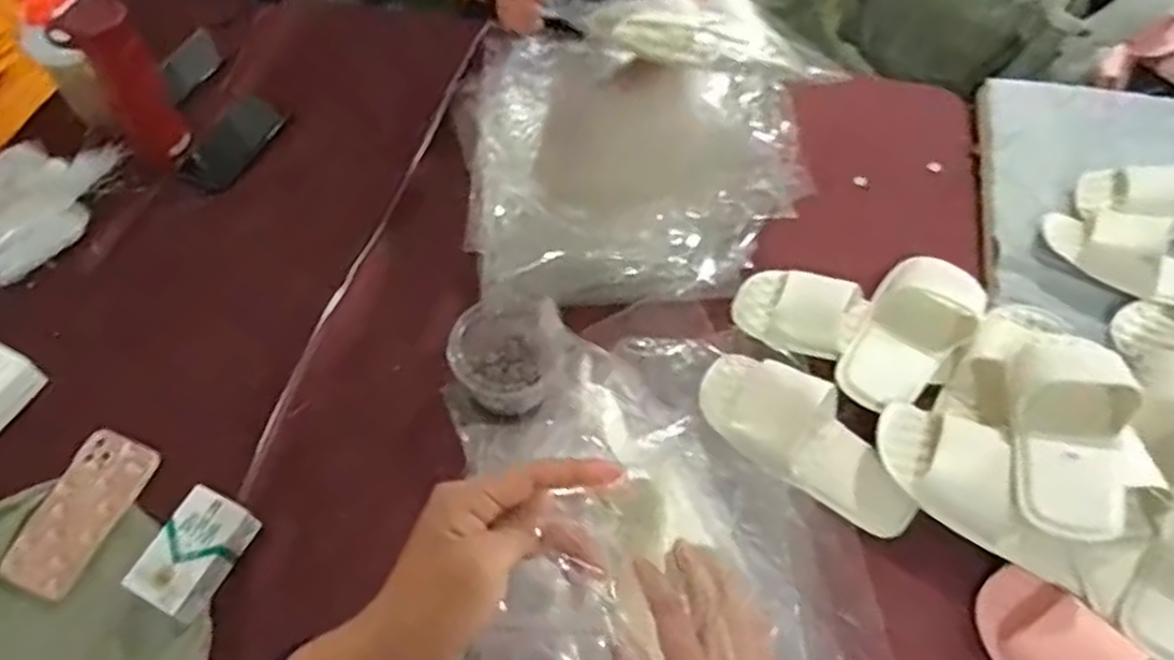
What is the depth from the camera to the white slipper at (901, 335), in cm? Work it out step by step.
Edges: (951, 263), (870, 410)
Physical size parallel to the image plane ≈ 18.2 cm
Size in the image = √((951 - 870)² + (410 - 263)²) = 168 px
Focal length ≈ 760 px
Distance from the camera = focal length × physical size / size in the image = 760 × 18.2 / 168 = 82.3 cm
